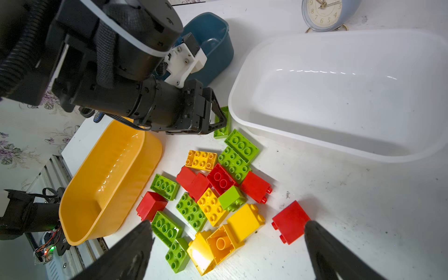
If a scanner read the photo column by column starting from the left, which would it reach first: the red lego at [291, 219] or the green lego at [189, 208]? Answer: The green lego
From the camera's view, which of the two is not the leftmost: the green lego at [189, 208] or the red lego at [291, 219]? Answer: The red lego
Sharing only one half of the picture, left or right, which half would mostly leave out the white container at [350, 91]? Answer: Left
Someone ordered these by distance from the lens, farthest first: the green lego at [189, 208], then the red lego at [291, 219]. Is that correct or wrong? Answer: Correct
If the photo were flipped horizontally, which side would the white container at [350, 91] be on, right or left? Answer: Left
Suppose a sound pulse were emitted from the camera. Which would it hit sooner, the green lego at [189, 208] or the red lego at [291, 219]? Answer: The red lego
